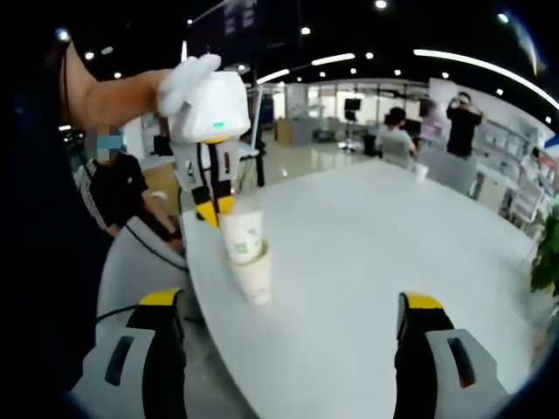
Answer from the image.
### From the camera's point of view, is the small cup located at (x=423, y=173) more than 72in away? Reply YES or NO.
NO

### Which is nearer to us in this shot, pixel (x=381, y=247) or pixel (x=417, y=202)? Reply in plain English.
Pixel (x=381, y=247) is nearer the lens.

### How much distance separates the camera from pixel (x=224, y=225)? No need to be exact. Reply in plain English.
It's about 9in away.

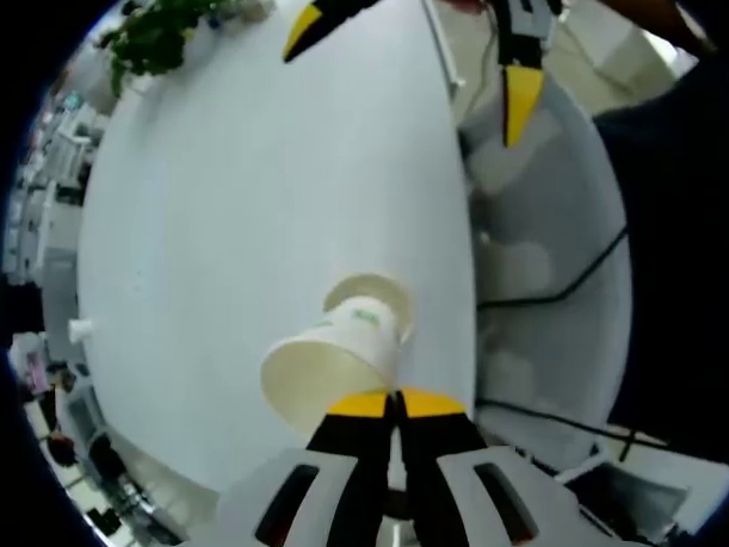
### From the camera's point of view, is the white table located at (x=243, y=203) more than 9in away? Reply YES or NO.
YES

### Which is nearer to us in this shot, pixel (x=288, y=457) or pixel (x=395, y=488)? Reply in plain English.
Pixel (x=288, y=457) is nearer the lens.

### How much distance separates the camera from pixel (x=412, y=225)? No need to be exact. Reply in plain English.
It's about 12in away.

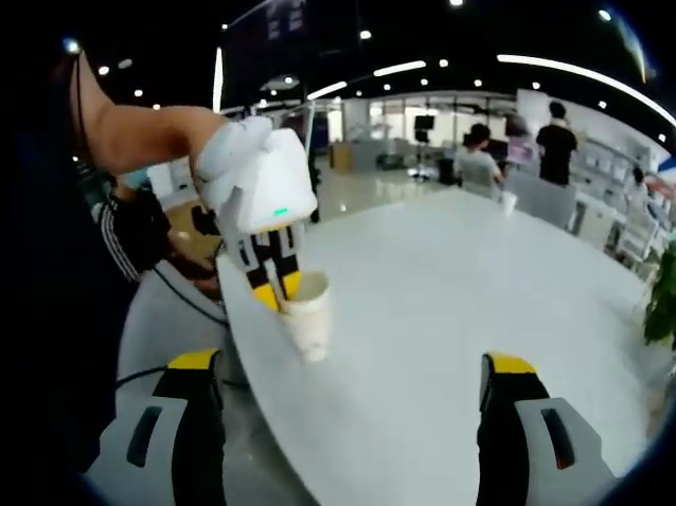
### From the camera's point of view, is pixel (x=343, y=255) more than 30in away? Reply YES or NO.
NO

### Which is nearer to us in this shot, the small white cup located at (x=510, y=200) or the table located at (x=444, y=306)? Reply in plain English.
The table is nearer the lens.

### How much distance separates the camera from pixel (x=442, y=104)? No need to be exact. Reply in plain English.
It's about 162in away.

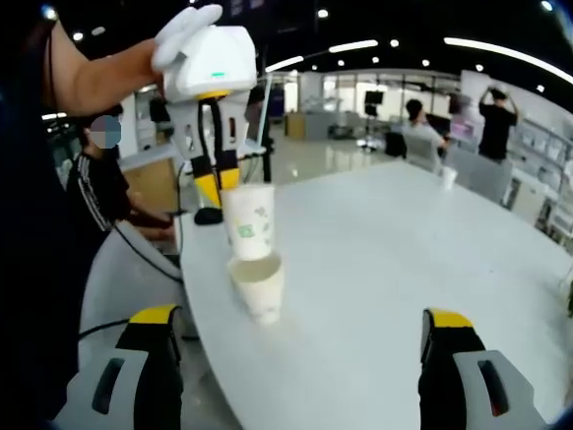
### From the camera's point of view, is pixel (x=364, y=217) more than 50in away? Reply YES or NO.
NO

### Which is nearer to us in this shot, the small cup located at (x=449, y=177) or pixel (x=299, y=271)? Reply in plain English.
Pixel (x=299, y=271) is nearer the lens.

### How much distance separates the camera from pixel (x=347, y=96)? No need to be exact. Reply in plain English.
It's about 193in away.

